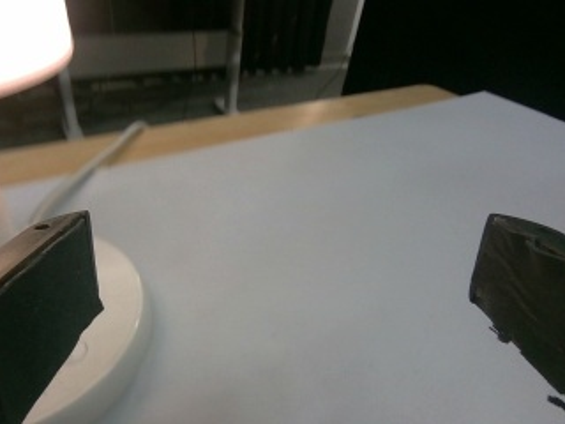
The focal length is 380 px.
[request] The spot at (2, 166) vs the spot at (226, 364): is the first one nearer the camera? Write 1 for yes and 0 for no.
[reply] 0
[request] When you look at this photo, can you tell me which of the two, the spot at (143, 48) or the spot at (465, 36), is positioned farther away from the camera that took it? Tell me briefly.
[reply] Farther: the spot at (143, 48)
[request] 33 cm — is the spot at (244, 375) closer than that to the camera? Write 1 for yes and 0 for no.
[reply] 1
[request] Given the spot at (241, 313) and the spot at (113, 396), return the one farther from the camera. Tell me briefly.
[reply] The spot at (241, 313) lies farther out.
